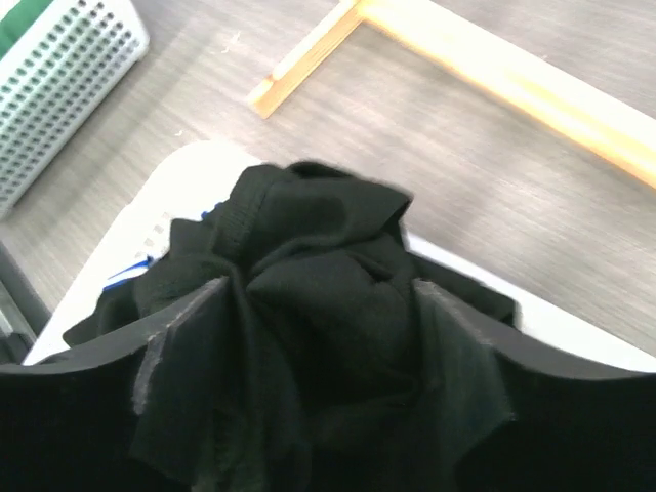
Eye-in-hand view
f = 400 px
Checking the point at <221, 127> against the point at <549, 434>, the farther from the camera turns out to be the point at <221, 127>.
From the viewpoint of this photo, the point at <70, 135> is 43.5 centimeters away.
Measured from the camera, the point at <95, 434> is 6.8 centimeters away.
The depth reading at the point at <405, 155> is 32.0 centimeters.
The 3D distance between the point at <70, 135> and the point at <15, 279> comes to 16.3 centimeters.
